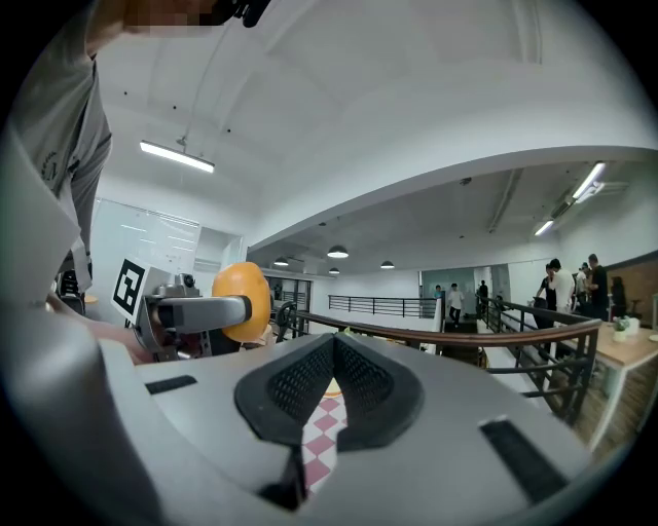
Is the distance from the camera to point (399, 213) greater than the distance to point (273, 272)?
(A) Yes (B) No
(B)
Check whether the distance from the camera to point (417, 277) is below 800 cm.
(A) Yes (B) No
(A)
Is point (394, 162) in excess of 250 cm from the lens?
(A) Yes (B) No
(B)
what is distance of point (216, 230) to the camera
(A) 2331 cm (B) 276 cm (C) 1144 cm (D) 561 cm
(B)
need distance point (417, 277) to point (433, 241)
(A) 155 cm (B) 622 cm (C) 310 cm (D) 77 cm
(A)
